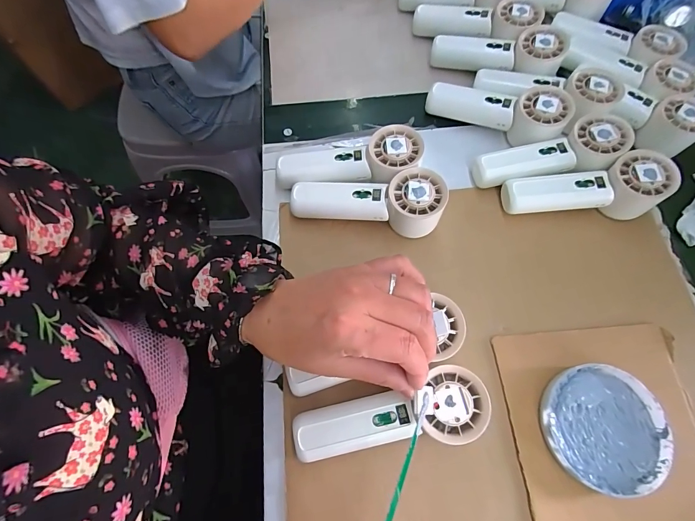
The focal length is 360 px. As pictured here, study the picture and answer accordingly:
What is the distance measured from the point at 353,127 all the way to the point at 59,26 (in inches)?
46.45

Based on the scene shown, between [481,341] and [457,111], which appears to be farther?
[457,111]

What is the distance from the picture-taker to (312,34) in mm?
497

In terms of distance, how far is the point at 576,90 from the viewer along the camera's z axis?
40.4cm

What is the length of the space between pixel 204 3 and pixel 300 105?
145mm

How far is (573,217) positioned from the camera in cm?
38.9

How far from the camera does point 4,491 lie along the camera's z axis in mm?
150

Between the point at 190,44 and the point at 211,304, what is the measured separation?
1.182 feet

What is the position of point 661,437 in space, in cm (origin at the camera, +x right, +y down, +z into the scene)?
(26.8, 15.1, 30.4)

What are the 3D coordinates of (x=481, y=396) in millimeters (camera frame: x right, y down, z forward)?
(105, 106, 280)

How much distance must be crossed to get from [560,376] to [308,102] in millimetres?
418

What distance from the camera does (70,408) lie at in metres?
0.183

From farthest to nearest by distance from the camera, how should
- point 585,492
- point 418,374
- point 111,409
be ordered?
point 585,492 → point 418,374 → point 111,409

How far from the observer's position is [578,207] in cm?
37.7

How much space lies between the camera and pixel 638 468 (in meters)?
0.301

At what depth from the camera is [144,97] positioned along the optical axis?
0.617 metres

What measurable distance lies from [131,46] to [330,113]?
342 millimetres

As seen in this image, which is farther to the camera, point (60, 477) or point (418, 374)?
point (418, 374)

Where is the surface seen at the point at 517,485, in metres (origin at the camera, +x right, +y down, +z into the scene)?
(0.143, 0.188, 0.299)

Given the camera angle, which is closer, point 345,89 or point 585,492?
point 585,492

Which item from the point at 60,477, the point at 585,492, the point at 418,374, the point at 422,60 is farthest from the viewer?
the point at 422,60

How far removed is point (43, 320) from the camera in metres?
0.185

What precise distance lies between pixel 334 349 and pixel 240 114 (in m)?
0.585
